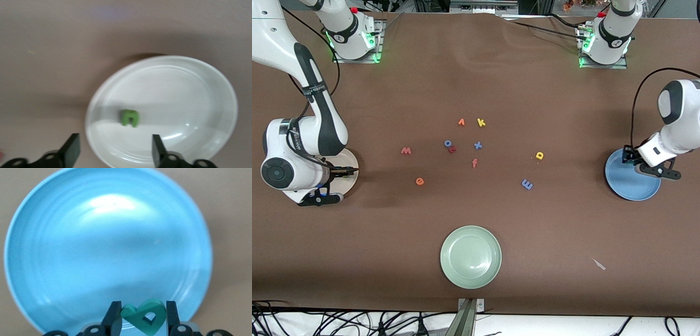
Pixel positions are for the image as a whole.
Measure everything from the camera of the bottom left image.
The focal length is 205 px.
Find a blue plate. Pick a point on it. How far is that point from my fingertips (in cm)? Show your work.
Where the fingertips would meet: at (142, 312), depth ≈ 16.4 cm
Blue plate: at (91, 243), depth ≈ 21.4 cm
Forward = object depth - fingertip depth = 21.4 - 16.4 = 5.0 cm
Right of the fingertips ≈ -5.7 cm
Down from the fingertips ≈ -5.3 cm
Total distance = √(forward² + right² + down²) = √(5.0² + (-5.7)² + (-5.3)²) = 9.3 cm
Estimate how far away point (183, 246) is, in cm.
21.8
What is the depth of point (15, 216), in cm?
18.4
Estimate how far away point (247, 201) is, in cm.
22.7
